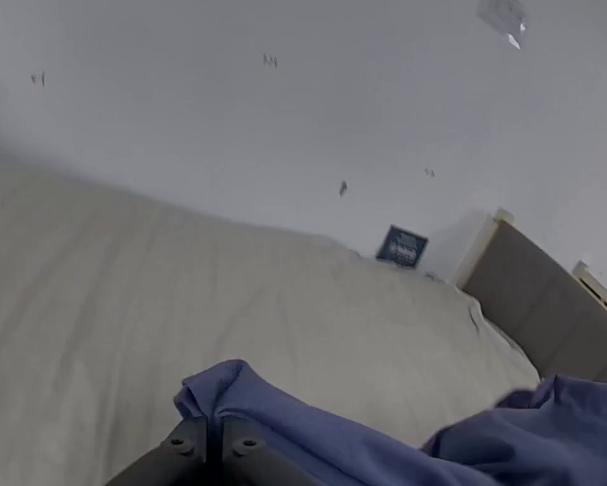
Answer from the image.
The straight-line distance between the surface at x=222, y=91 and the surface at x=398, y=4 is 0.588 meters.
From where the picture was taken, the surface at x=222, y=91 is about 0.922 meters away.
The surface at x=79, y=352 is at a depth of 0.403 meters.
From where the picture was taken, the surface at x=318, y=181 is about 1.104 meters away.
